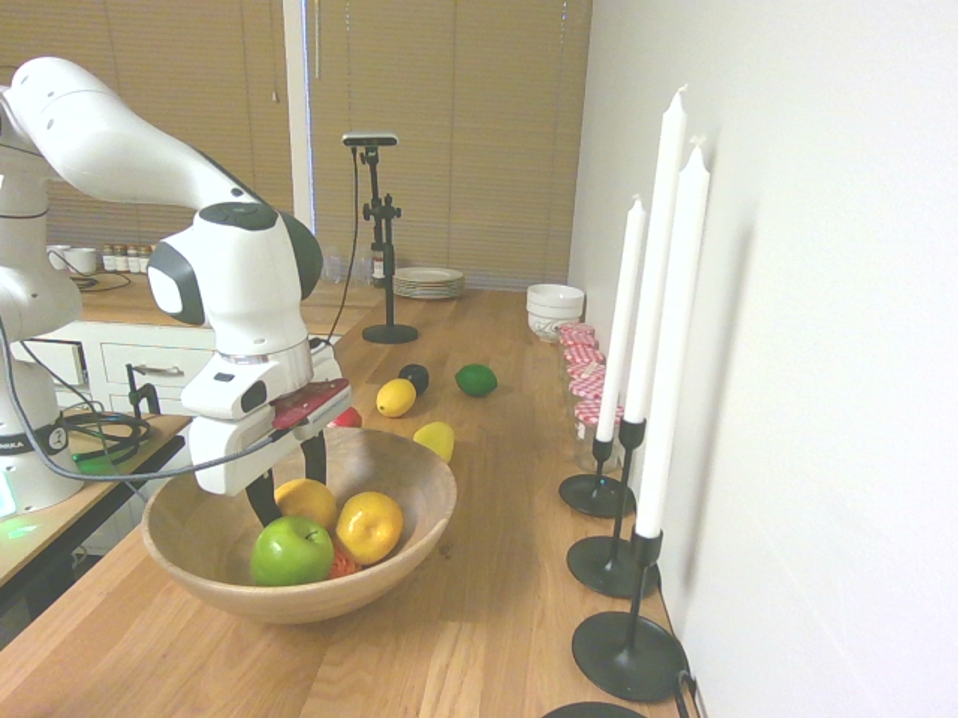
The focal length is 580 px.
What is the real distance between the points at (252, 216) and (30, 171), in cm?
45.2
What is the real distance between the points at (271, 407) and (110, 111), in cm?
39.0
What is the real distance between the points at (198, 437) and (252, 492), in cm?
10.2
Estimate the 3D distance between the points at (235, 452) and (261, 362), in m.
0.087
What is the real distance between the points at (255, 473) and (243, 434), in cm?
5.1
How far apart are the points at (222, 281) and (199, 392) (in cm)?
10.3
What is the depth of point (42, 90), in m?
0.637
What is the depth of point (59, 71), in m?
0.654
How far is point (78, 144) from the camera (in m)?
0.631
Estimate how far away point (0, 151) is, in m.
0.705
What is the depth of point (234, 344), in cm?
54.4
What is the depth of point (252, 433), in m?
0.567
